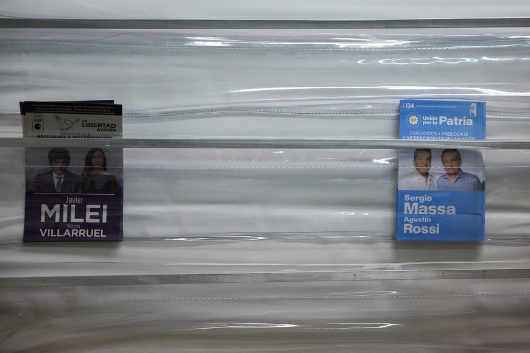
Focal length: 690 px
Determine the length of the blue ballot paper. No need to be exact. about 190 mm
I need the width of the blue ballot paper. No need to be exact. about 116 mm
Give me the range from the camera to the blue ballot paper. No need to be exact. about 938 mm
